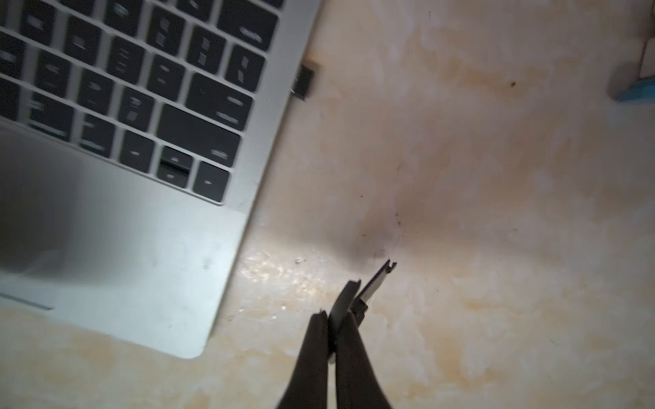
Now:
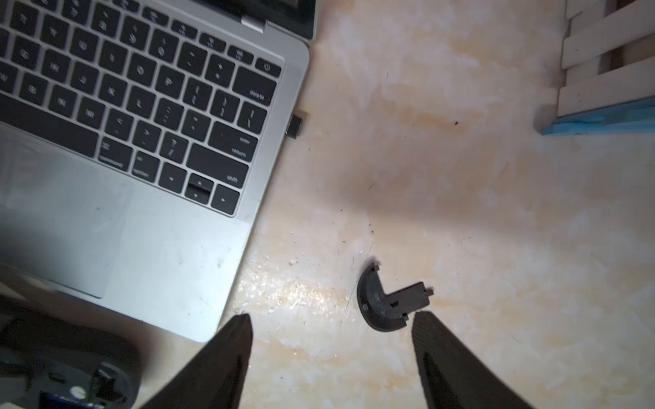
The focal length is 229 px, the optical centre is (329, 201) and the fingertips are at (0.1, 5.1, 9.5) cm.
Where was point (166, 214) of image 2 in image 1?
[131, 200]
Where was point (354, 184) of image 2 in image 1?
[379, 162]
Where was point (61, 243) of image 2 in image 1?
out of view
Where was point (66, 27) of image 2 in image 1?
out of view
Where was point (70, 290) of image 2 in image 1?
[9, 300]
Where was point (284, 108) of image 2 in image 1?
[288, 55]
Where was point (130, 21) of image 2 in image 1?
out of view
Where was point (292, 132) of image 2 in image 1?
[300, 90]
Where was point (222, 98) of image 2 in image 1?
[201, 38]
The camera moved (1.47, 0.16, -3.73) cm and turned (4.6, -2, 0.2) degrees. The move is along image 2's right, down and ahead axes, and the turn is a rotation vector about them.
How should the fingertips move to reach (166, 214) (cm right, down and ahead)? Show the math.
Same point in image 1: (131, 200)
Lens distortion: small
Without the rotation = (131, 200) rotated by (-4.6, 2, -0.2) degrees = (144, 219)
Disparity in x = 144 - 166 = -22 px
Pixels from centre = 144 - 329 = -185 px
Depth = (focal length × move right - pixels from centre × move ahead) / disparity = (229 × 1.47 - (-185) × (-3.73)) / (-22) = (336.63 - 690.05) / (-22) = -353.42 / (-22) = 16.1 cm
Right of the camera = (x - centre x) × depth / focal length = (166 - 329) × 16.1 / 229 = -11.5 cm
Down from the camera = (y - centre y) × depth / focal length = (214 - 201) × 16.1 / 229 = 0.9 cm
Offset = (right, down, depth) - fingertips = (-11.5, 0.9, 16.1) - (0.1, 5.1, 9.5) = (-11.6, -4.2, 6.6) cm
Between the fingers? no
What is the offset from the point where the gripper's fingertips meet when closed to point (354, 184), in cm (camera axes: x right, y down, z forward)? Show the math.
Same point in image 1: (379, 162)
Lens distortion: small
Without the rotation = (379, 162) rotated by (-4.6, 2, -0.2) degrees = (387, 180)
Disparity in x = 387 - 354 = 33 px
Pixels from centre = 387 - 329 = 58 px
Depth = (focal length × move right - pixels from centre × move ahead) / disparity = (229 × 1.47 - 58 × (-3.73)) / 33 = (336.63 - (-216.34)) / 33 = 552.97 / 33 = 16.8 cm
Right of the camera = (x - centre x) × depth / focal length = (354 - 329) × 16.8 / 229 = 1.8 cm
Down from the camera = (y - centre y) × depth / focal length = (184 - 201) × 16.8 / 229 = -1.2 cm
Offset = (right, down, depth) - fingertips = (1.8, -1.2, 16.8) - (0.1, 5.1, 9.5) = (1.7, -6.3, 7.3) cm
Between the fingers? no
